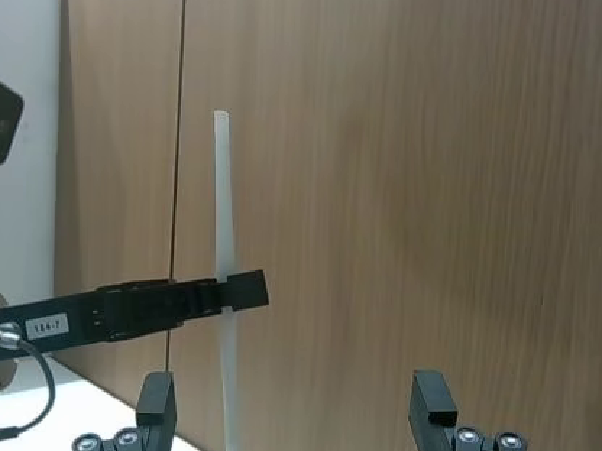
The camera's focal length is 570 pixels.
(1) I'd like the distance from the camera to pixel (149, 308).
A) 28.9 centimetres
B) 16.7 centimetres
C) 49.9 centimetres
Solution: A)
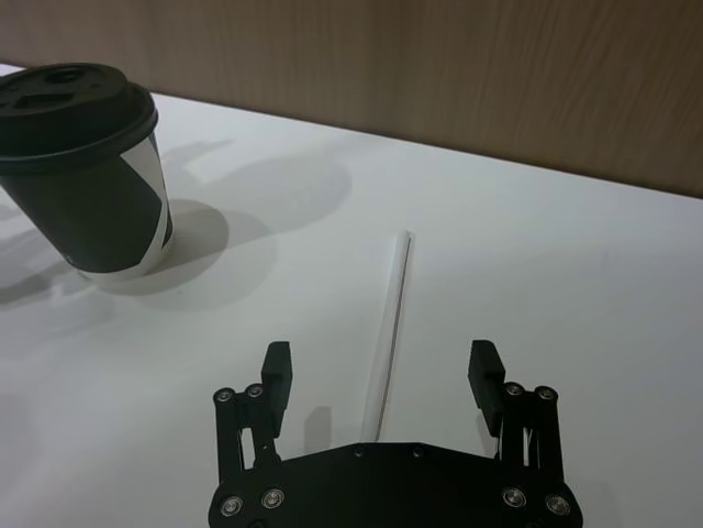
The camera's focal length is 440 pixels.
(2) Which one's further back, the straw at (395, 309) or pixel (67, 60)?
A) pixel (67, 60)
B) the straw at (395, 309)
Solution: A)
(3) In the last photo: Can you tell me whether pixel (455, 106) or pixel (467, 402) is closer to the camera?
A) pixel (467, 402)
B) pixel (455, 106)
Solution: A)
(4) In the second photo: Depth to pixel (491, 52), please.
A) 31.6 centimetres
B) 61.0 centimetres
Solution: A)
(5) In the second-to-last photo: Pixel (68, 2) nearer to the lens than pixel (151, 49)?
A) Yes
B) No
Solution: B)
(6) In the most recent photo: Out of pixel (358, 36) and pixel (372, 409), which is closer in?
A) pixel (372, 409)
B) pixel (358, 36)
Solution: A)
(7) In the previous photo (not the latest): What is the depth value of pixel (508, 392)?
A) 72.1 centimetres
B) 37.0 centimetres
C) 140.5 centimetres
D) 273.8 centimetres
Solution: B)
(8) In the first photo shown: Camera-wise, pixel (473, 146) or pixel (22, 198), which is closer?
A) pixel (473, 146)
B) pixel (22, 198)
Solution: A)
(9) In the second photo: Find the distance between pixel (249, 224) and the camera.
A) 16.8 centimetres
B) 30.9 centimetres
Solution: B)
